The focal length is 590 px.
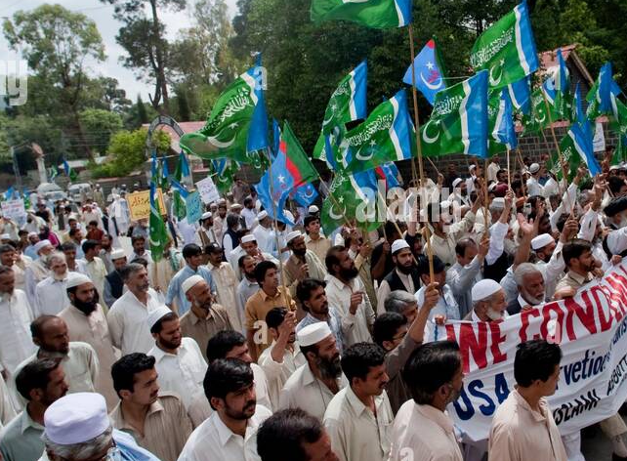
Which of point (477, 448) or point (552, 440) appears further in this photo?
point (477, 448)

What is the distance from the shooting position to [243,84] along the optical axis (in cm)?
644

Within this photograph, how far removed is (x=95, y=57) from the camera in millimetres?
51830

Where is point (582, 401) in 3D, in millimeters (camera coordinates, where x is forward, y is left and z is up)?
(4253, -2078, -1326)

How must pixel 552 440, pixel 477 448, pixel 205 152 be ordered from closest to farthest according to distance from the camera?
pixel 552 440
pixel 477 448
pixel 205 152

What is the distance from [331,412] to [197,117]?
174 feet

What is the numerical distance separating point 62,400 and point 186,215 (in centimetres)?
686

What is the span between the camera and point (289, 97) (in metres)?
24.2

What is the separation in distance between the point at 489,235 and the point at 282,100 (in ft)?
62.7

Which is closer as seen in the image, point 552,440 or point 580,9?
point 552,440

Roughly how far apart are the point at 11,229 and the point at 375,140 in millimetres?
13228

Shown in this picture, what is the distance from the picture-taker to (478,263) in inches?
219

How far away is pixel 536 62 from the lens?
23.2 ft

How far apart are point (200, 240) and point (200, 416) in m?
6.97

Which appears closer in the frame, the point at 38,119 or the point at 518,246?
the point at 518,246

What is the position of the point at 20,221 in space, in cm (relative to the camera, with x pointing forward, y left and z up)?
(1674, 738, 20)

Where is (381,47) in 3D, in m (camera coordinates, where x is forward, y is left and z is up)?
(20.65, -2.45, 6.34)

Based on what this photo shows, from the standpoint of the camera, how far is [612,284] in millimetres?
4767

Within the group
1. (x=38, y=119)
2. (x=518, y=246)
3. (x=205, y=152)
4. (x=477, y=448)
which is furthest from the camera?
(x=38, y=119)

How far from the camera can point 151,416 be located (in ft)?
12.0

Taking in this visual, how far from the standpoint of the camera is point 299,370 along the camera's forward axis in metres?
3.75

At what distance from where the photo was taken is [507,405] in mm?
2826

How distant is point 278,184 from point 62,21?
48.5m
